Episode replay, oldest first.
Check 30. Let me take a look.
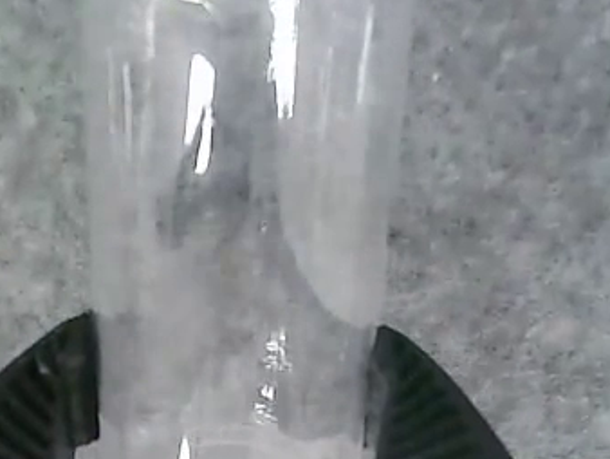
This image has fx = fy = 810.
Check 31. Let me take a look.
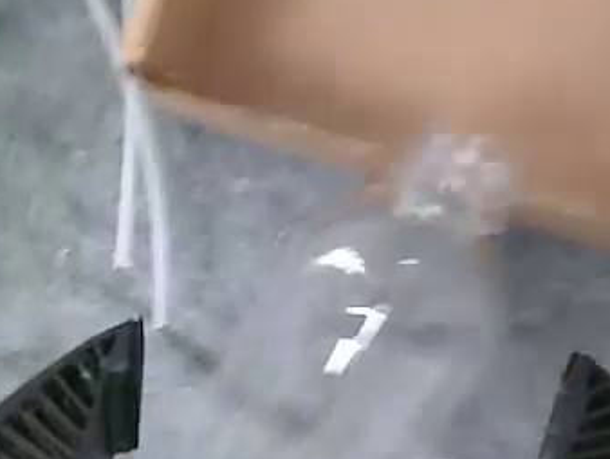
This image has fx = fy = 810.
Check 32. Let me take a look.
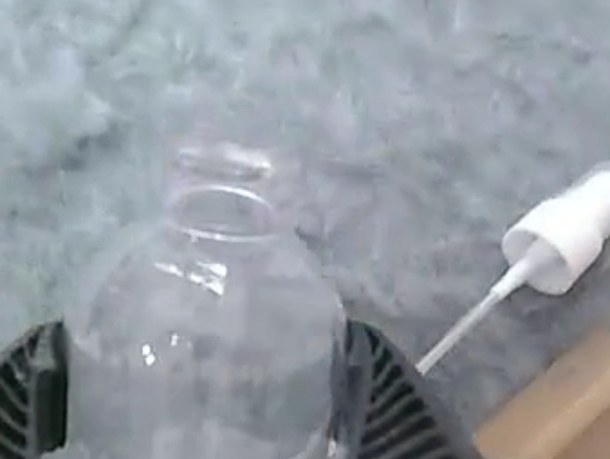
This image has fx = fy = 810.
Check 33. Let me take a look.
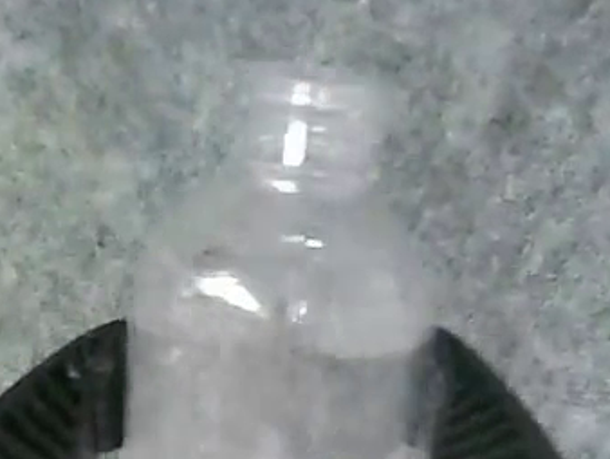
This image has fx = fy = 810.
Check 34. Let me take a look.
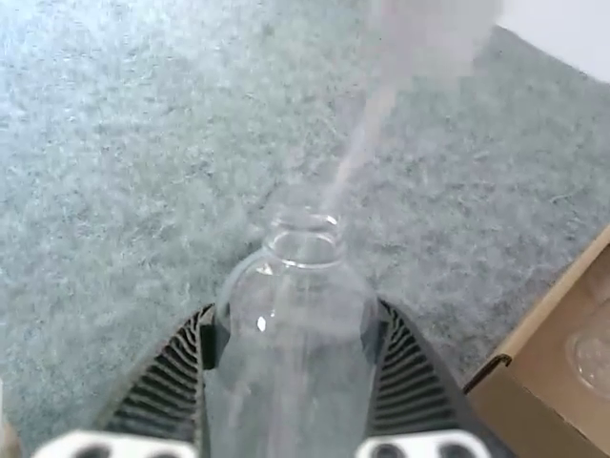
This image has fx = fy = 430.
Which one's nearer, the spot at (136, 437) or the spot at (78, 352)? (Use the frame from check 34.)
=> The spot at (136, 437)
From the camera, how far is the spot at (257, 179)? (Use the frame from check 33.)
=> Approximately 5.3 in
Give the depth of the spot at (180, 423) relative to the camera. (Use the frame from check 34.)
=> Approximately 3.3 in
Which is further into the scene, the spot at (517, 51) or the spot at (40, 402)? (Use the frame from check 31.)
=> The spot at (517, 51)
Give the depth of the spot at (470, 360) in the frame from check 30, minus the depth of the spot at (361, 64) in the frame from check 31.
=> -2.3 in
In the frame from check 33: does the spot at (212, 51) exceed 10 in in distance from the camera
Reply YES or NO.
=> NO
